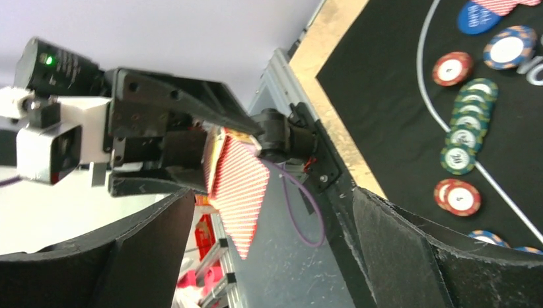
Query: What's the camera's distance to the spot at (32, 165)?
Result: 21.2 cm.
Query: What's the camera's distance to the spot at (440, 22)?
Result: 38.9 cm.
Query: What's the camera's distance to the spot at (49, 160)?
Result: 21.2 cm.
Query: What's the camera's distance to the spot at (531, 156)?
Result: 29.5 cm.
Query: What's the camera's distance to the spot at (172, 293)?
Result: 11.7 cm.
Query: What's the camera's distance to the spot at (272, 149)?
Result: 49.2 cm.
